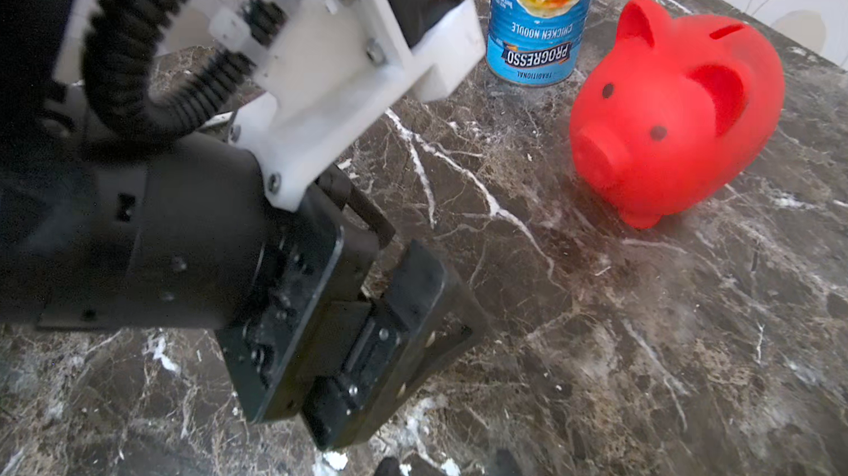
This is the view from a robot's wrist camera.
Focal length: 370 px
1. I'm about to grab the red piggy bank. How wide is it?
about 10 cm
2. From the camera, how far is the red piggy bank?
about 19 cm
